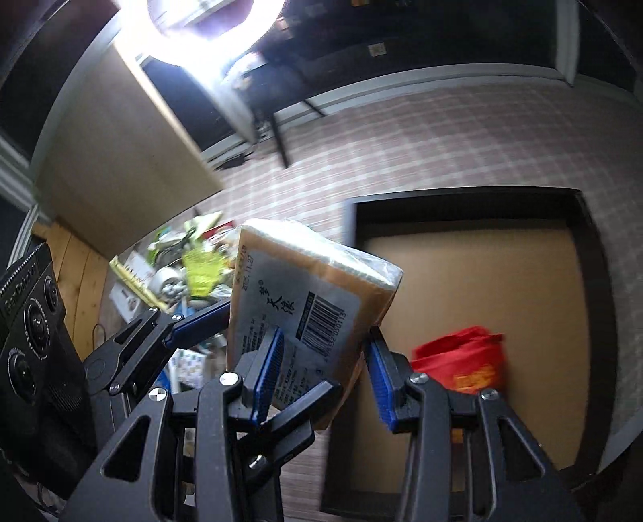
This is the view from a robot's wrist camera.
Operator: How far is the black tray seen at (474, 201) from the spot at (315, 68)? Roughly is fine. Use a full sentence.
Robot: The black tray seen at (474, 201) and the spot at (315, 68) are 0.36 meters apart.
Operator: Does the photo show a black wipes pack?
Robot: Nope
